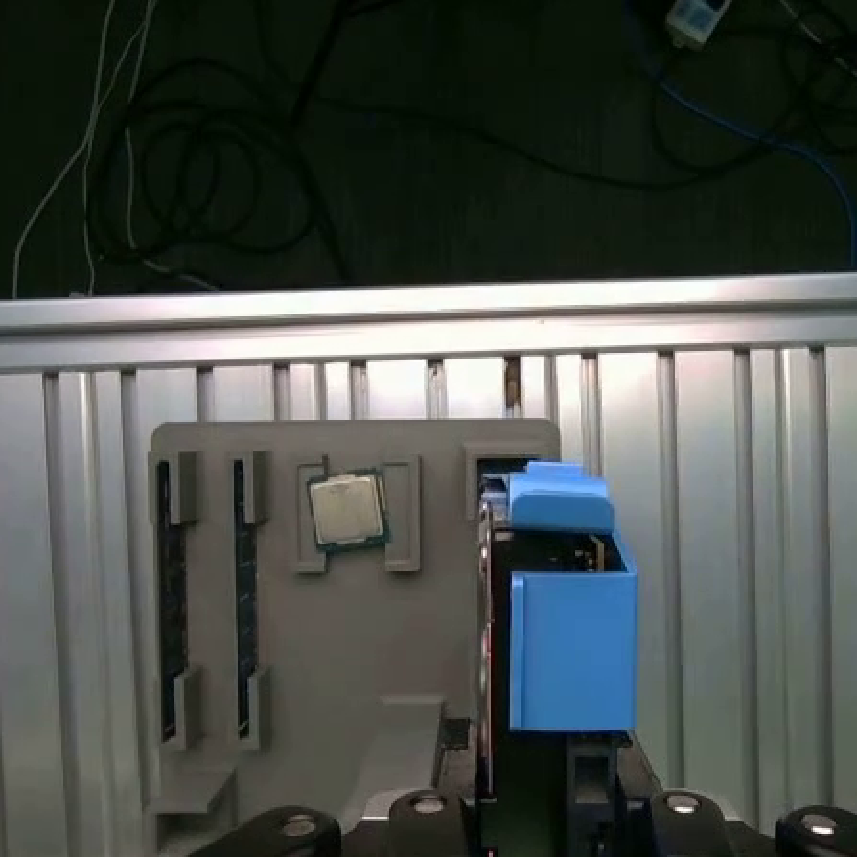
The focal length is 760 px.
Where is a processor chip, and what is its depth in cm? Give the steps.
Pixel: (347, 499)
Endpoints: (343, 475), (353, 547)
Span in the image = sqrt((353 - 343)^2 + (547 - 475)^2) = 73 px
Real span: about 3.6 cm
Distance from the camera = focal length * real span / span in the image = 760 * 3.6 / 73 = 37.5 cm
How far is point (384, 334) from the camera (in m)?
0.39
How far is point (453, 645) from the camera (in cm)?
38.8
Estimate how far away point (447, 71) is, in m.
1.23
